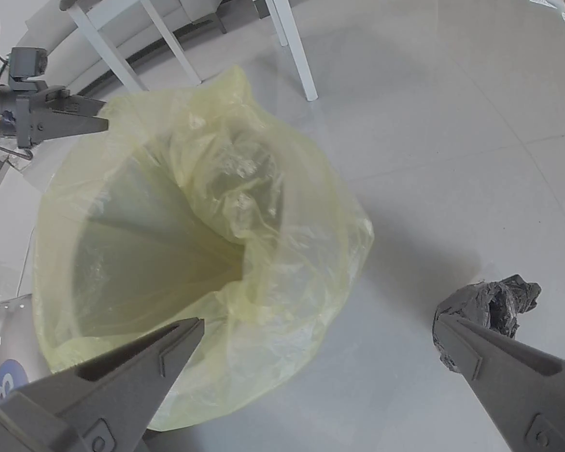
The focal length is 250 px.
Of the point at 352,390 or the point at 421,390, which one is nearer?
the point at 421,390

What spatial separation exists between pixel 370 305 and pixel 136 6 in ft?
4.65

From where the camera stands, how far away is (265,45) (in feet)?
2.54

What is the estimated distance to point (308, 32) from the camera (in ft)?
2.39

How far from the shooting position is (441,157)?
1.193 feet

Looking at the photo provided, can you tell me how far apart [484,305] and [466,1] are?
111.7cm

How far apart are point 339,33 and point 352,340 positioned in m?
0.86

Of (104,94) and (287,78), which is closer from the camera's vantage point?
(287,78)

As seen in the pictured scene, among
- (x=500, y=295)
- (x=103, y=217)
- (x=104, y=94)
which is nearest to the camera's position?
(x=500, y=295)

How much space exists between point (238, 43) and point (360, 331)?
108.5 centimetres

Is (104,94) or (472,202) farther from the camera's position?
(104,94)

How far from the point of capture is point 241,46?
0.84 m

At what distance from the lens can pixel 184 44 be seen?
1152mm

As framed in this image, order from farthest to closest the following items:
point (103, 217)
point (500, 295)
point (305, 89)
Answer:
point (305, 89), point (103, 217), point (500, 295)

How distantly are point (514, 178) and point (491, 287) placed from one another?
0.979 feet

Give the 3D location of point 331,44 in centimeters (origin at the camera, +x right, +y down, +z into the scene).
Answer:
(13.9, -55.2, 63.7)

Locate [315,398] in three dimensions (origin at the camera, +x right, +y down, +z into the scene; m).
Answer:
(0.037, 0.226, 0.294)

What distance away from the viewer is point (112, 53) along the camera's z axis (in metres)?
0.36

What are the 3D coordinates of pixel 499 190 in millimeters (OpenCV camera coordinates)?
(337, -47, 302)

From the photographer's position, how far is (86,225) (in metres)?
0.21

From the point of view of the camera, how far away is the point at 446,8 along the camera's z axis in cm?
55.7

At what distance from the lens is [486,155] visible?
331 millimetres

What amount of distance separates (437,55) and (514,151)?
0.35m
